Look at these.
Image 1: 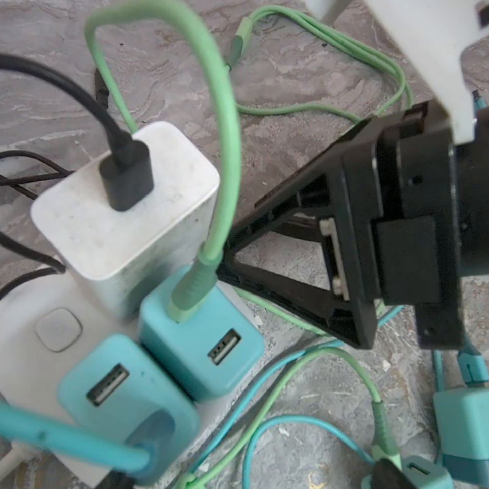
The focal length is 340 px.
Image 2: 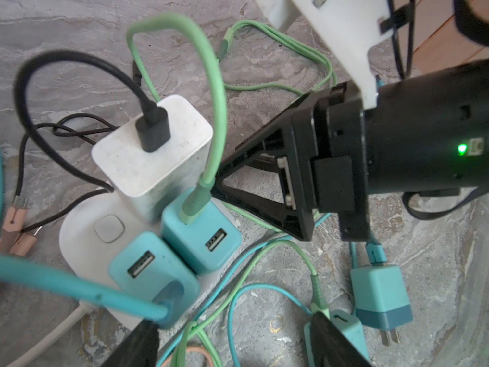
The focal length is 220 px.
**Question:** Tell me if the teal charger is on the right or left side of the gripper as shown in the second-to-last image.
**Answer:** left

